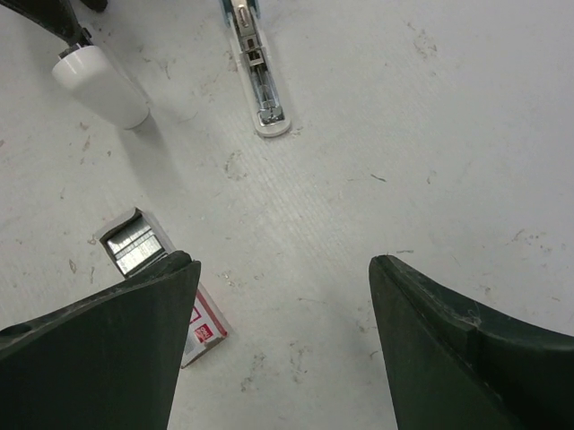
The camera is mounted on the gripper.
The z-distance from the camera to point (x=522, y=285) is 289 millimeters.
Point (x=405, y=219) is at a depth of 300 millimeters.
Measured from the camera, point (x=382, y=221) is 299 millimeters away.
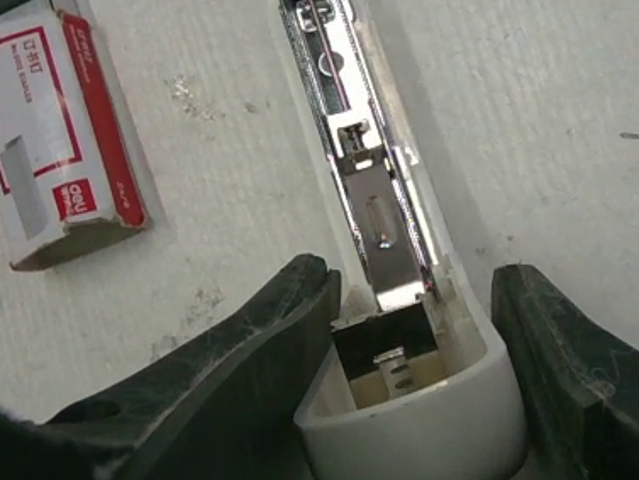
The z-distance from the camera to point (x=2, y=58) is 221 millimeters.
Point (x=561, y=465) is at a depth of 77 millimeters.
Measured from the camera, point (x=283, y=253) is 221 millimeters away.
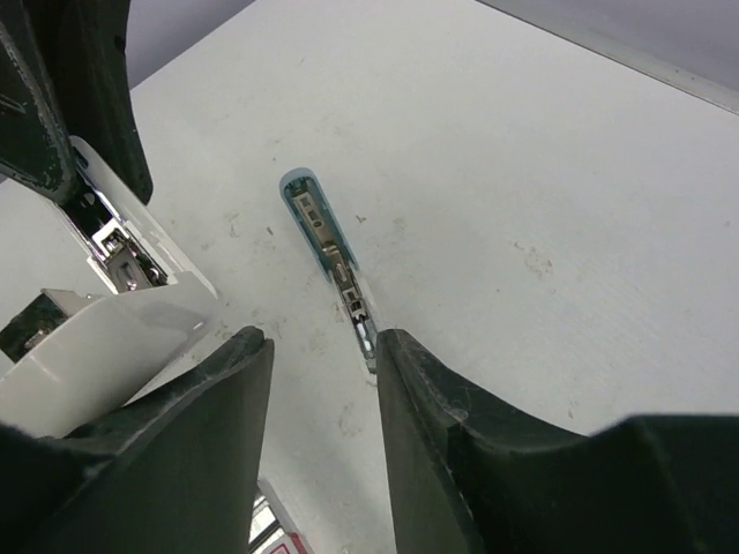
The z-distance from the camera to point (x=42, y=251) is 568 millimeters.
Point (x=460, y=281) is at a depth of 411 millimeters.
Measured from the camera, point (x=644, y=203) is 406 millimeters away.
